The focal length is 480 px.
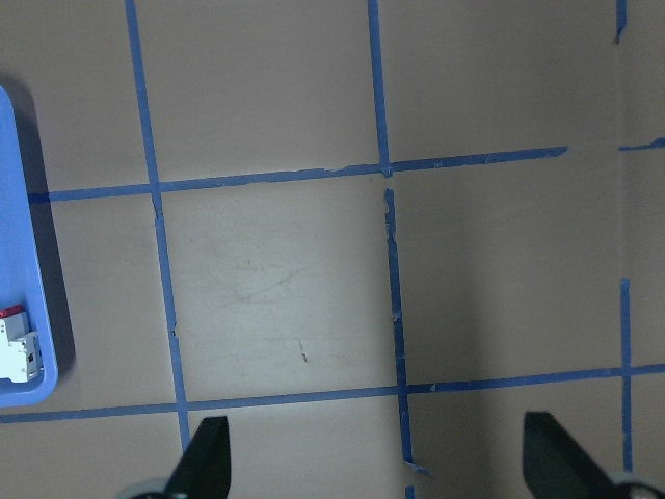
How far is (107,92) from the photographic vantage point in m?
0.49

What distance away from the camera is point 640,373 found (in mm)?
518

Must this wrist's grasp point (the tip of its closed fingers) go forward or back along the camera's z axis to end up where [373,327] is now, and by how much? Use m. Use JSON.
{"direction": "forward", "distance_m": 0.354}

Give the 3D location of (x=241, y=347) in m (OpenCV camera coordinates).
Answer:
(-0.101, 0.103, 0.518)

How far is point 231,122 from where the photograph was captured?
0.49 meters

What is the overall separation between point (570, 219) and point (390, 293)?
0.20 meters

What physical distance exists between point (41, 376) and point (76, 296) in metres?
0.09

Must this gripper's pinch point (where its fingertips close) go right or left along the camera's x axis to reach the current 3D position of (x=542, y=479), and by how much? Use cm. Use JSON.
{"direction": "right", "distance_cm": 4.5}

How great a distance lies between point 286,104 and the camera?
48.8cm

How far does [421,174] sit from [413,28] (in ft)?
0.47

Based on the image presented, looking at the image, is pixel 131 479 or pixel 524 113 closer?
pixel 524 113

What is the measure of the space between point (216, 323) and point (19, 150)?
258 millimetres

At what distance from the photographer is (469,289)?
0.51 metres

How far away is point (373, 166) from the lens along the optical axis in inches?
19.46

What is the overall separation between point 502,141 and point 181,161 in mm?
329

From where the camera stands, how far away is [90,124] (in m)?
0.49

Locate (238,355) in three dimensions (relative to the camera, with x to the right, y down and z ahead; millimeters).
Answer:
(-104, 112, 519)

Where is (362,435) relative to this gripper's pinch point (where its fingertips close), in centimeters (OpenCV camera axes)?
(1.7, 14.4, 36.8)

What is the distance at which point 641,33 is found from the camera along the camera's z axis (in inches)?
18.77

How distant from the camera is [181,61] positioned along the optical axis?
484 millimetres

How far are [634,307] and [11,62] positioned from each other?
2.267 feet

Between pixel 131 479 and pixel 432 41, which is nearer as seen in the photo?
pixel 432 41

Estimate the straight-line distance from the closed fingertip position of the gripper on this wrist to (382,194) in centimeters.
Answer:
35.9

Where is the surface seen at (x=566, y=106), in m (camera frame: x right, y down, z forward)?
(0.234, -0.146, 0.486)

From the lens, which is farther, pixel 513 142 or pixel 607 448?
pixel 607 448
